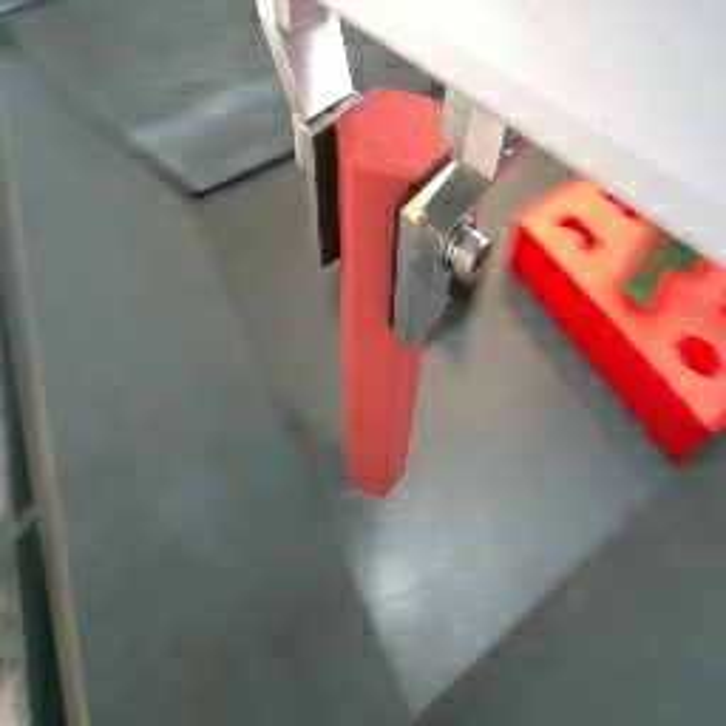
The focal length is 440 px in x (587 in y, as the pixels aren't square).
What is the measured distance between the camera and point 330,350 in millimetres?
461

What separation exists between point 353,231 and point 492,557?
303mm

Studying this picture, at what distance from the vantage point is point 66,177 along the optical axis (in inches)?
16.12

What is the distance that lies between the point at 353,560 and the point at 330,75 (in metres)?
0.301

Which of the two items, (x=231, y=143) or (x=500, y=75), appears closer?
(x=500, y=75)

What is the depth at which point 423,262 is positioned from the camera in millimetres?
111

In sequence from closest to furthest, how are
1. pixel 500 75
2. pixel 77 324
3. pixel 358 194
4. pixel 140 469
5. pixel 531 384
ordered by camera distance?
pixel 500 75
pixel 358 194
pixel 140 469
pixel 77 324
pixel 531 384

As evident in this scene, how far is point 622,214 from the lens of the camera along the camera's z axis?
476 mm

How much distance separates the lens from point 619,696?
25.7 cm

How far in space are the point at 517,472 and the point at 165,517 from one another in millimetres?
292

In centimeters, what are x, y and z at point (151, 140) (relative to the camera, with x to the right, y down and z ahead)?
(-25.1, -20.7, 54.3)

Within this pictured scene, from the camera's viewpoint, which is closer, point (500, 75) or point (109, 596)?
point (500, 75)

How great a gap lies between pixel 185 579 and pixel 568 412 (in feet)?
1.155

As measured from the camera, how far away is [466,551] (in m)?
0.366

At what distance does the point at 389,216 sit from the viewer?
120 mm

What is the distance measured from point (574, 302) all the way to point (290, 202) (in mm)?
344

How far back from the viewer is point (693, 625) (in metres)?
0.271

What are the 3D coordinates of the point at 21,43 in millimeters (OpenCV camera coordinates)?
(-402, -288, 529)

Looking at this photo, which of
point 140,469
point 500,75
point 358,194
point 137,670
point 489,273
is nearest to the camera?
point 500,75

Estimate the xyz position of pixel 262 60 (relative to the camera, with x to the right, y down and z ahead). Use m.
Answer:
(-0.123, -0.302, 0.586)

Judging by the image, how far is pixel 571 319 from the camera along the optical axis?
45.3cm

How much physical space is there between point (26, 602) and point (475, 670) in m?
0.280

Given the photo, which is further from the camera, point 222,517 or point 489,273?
point 489,273
